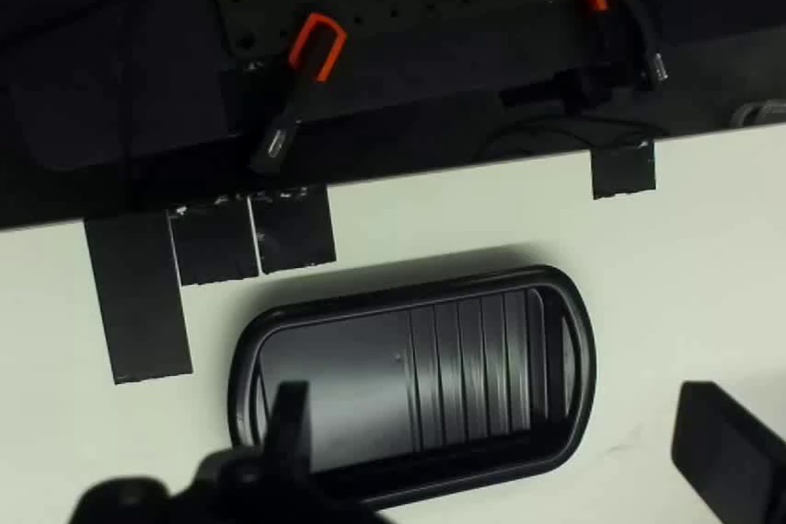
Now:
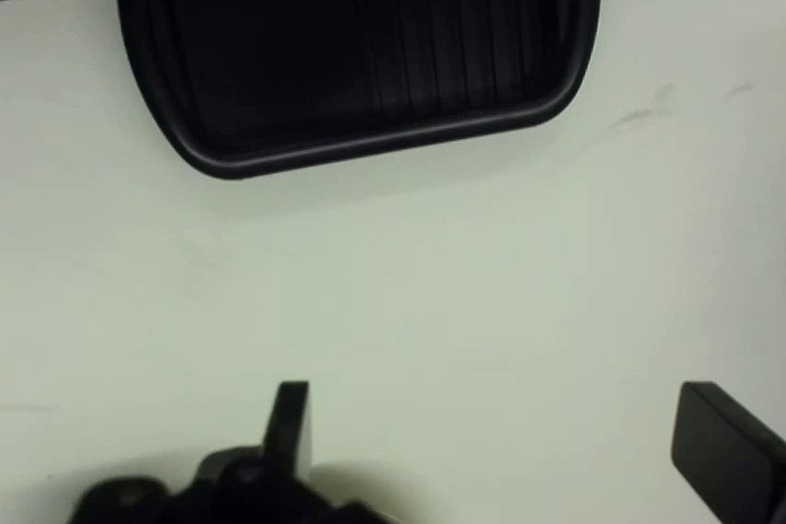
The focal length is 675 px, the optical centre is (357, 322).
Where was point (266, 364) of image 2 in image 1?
out of view
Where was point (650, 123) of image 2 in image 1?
[627, 453]
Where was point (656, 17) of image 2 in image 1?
[631, 380]
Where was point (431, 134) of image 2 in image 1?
[466, 483]
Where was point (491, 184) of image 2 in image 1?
[506, 504]
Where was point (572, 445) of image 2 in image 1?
out of view
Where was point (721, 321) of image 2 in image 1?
out of view
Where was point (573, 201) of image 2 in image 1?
[569, 512]
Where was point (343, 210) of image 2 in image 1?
out of view
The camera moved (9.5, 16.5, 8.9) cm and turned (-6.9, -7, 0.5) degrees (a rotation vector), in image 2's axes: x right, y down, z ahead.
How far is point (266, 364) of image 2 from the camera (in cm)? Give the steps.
Same point in image 1: out of view, so can't triangulate
Depth: about 45.3 cm
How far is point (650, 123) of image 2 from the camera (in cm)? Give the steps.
Same point in image 1: (627, 453)
Lens distortion: small
With the camera's turn undone = (627, 453) rotated by (6.9, 7, -0.5) degrees = (724, 372)
Parallax in y = 372 - 123 = 249 px
Pixels from centre = 372 - 322 = 50 px
Depth = (focal length * move down - pixels from centre * move ahead) / parallax = (675 * 16.5 - 50 * 8.9) / 249 = (11137.5 - 445) / 249 = 10692.5 / 249 = 42.9 cm
